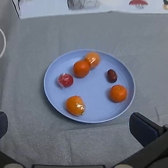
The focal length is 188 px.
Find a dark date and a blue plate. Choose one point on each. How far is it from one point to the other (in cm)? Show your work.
Dark date: at (111, 75), depth ~ 41.6 cm
Blue plate: at (123, 104), depth ~ 37.3 cm
Gap across the image ~ 6.1 cm
Depth gap = 41.6 - 37.3 = 4.3 cm
Straight-line distance = sqrt(gap across the image**2 + depth gap**2) = sqrt(6.1**2 + 4.3**2) = 7.5 cm
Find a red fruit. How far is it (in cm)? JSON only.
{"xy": [66, 80], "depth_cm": 39.7}
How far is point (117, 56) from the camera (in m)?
0.480
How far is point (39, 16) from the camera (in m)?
0.602
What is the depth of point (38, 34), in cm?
54.3
